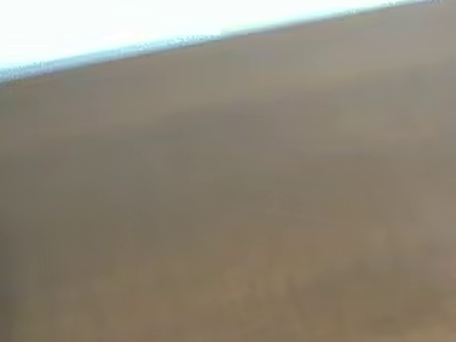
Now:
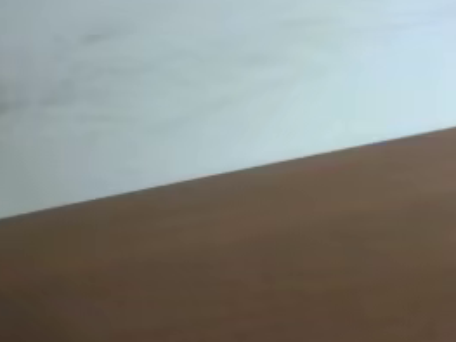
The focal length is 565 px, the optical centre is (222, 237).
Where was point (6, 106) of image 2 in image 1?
out of view
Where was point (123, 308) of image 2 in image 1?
[45, 195]
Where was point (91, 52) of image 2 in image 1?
out of view
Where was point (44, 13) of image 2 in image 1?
out of view
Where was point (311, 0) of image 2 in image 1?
out of view
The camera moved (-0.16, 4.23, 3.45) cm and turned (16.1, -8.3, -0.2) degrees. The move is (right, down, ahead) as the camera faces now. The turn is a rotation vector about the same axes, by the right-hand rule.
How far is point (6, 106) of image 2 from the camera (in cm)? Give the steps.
Same point in image 1: out of view, so can't triangulate
Depth ≈ 56.2 cm
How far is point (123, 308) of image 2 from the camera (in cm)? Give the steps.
Same point in image 1: (45, 195)
Lens distortion: small
Without the rotation = (45, 195) rotated by (-16.1, 8.3, 0.2) degrees = (130, 354)
Shift in y = 354 − 308 = 46 px
Pixels from centre = 354 − 237 = 117 px
Depth = (focal length × move down − pixels from centre × move ahead) ÷ shift = (565 × 4.23 − 117 × 3.45) ÷ 46 = (2389.95 − 403.65) ÷ 46 = 1986.3 ÷ 46 = 43.2 cm
